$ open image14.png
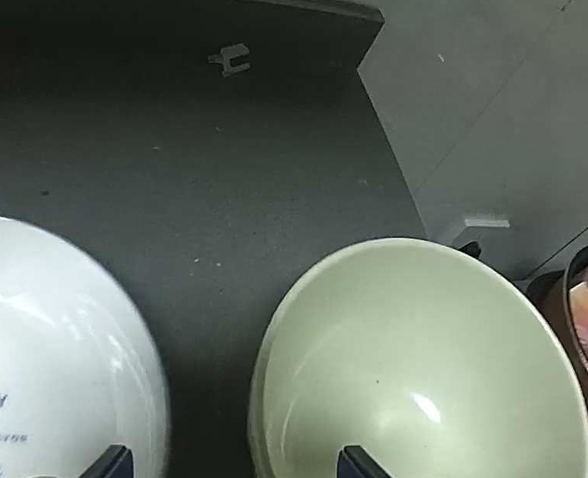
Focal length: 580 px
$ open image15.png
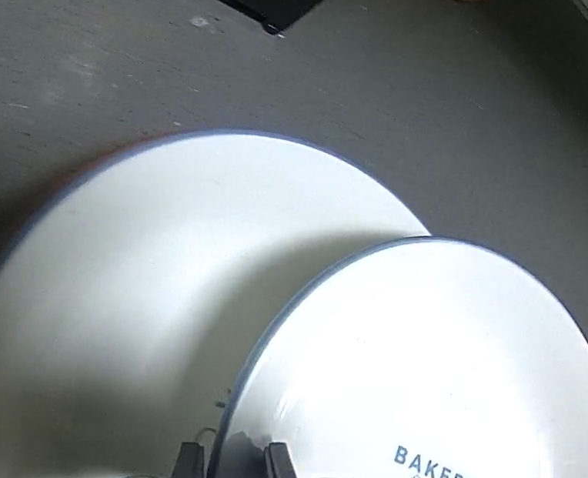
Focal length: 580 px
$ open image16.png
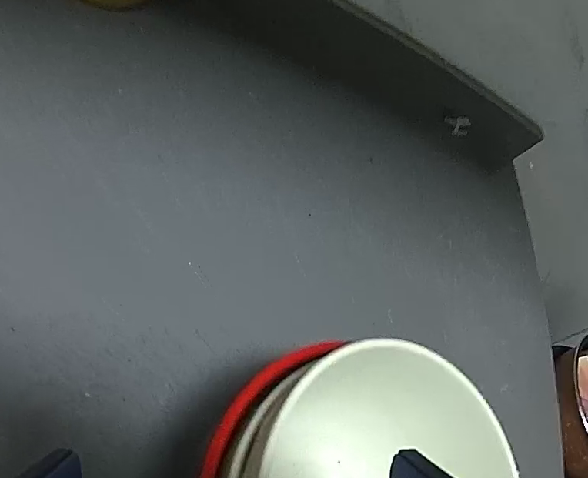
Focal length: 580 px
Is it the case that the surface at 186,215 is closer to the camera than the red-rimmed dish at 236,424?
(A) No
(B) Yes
A
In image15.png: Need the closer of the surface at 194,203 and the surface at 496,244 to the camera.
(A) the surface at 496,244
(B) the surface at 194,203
B
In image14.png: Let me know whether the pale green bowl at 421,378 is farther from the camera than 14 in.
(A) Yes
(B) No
B
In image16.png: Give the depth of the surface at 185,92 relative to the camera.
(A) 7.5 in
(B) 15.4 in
B
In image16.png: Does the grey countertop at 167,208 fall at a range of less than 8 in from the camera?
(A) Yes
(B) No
B
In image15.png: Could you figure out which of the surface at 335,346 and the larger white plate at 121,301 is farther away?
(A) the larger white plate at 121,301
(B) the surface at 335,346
B
